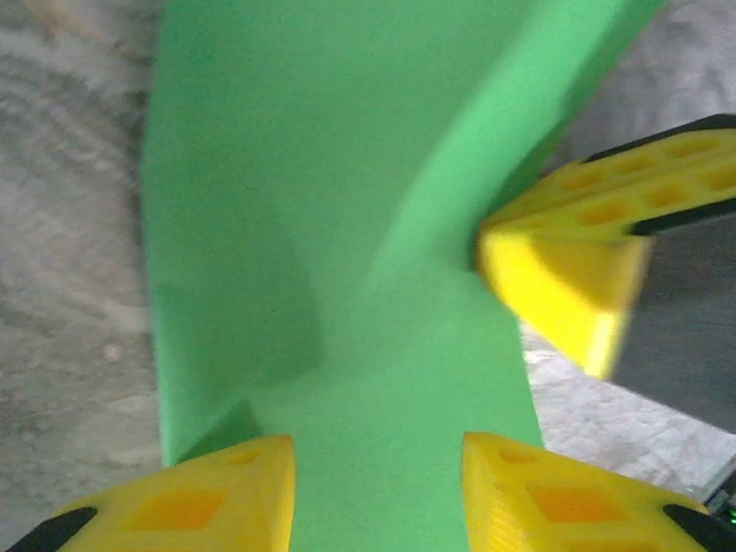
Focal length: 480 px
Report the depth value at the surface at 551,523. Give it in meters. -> 0.060 meters
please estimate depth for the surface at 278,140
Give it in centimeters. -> 8.6 centimeters
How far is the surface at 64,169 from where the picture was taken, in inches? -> 2.6 inches
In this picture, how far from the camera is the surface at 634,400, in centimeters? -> 22.2 centimeters
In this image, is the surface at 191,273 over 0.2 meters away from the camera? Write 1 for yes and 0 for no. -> 0
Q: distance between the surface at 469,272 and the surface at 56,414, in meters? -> 0.092 meters
